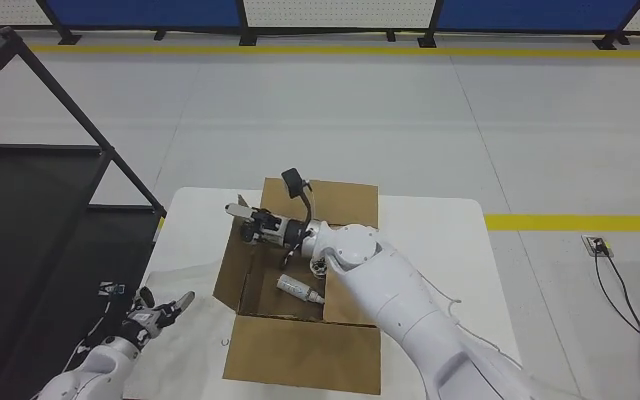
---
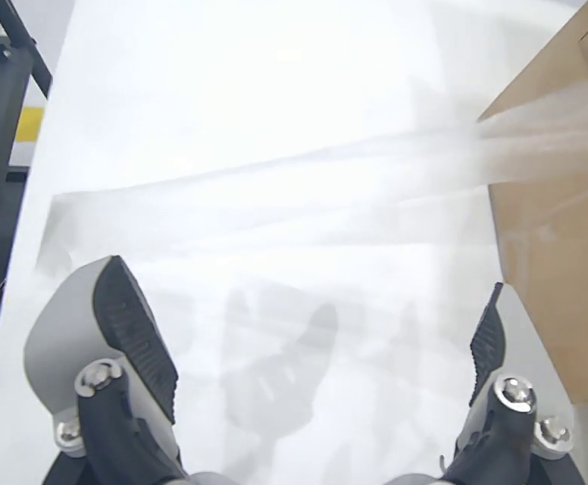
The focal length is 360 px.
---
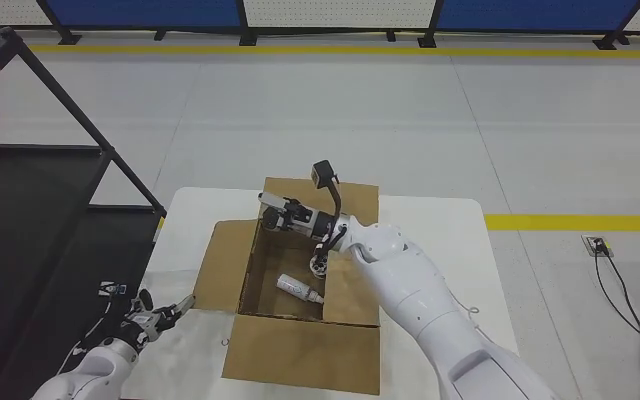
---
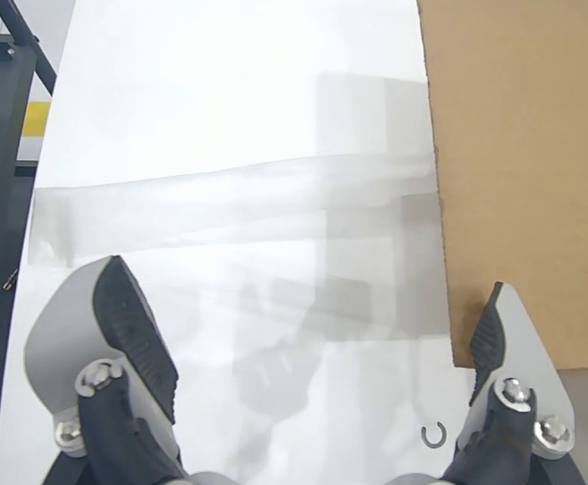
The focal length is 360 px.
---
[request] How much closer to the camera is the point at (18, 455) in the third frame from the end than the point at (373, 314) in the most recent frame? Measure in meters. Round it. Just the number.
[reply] 0.08
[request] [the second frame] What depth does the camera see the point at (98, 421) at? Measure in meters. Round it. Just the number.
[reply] 0.07
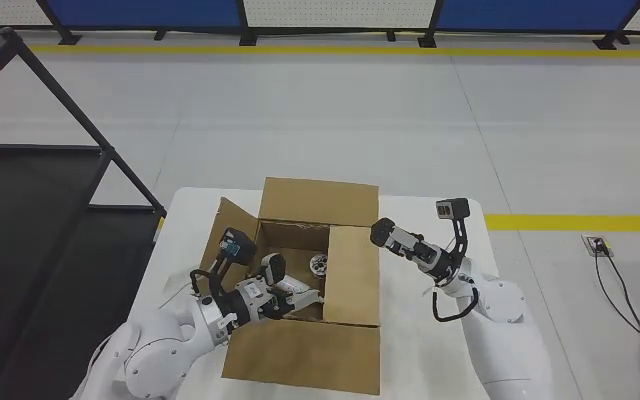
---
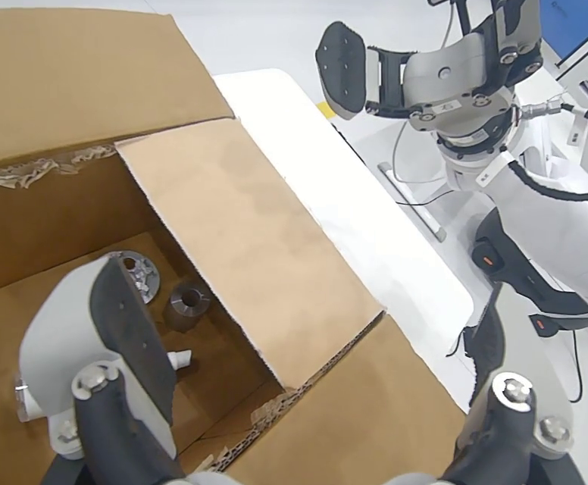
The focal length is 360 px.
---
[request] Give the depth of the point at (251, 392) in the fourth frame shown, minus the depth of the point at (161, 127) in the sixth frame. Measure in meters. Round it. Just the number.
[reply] -0.07
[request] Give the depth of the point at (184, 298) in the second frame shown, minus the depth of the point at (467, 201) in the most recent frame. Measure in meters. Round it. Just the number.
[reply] -1.85
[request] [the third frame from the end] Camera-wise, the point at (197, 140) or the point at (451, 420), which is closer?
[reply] point at (451, 420)
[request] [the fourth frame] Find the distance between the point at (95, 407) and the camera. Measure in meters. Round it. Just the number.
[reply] 0.07
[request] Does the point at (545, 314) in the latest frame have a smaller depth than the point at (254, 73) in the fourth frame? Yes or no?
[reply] No.
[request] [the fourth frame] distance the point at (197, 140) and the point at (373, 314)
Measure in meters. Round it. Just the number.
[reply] 0.19
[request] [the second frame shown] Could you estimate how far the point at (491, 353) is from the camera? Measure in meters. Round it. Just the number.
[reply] 0.10
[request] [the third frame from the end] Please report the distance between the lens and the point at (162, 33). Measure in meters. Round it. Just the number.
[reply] 0.31
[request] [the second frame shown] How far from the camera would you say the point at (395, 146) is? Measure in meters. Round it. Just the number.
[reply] 0.29
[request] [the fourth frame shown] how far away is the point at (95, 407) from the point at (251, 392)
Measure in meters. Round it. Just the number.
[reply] 0.17
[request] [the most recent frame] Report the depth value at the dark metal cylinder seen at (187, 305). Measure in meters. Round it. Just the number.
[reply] 0.37
